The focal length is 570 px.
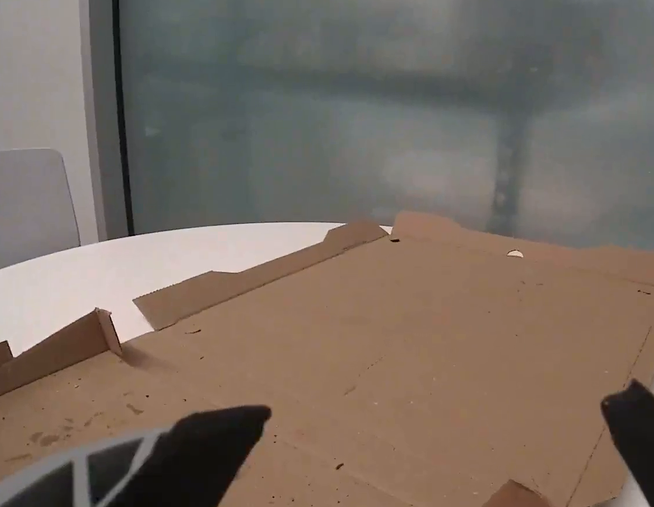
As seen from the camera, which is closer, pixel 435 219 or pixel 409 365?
pixel 409 365

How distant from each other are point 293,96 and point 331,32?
0.144m

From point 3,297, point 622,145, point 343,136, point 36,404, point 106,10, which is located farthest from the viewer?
point 106,10

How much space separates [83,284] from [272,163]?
554 millimetres

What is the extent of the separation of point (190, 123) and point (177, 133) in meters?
0.051

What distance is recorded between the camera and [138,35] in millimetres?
1266

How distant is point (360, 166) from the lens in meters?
1.043

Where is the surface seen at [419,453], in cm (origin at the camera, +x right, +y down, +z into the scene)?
(6.2, 14.0, 38.8)

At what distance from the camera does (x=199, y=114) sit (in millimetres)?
1234

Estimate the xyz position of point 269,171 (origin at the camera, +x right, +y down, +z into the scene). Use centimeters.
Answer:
(-12.1, -16.7, 117.1)

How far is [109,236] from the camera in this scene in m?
1.413

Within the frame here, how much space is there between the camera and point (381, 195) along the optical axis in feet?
3.390

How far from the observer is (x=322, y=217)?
113.0 cm

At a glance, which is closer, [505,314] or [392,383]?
[392,383]

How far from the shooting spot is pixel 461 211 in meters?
0.946

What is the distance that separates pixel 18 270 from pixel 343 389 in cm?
47.7

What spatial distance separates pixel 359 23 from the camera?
3.154 feet

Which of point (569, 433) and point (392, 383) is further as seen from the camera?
point (392, 383)

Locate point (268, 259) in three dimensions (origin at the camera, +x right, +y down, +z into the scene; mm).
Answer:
(-80, 6, 764)

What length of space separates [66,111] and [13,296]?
2.822 ft

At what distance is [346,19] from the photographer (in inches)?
38.29

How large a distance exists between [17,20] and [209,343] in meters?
1.270

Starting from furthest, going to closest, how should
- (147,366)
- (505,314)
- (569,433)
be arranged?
(505,314) → (147,366) → (569,433)
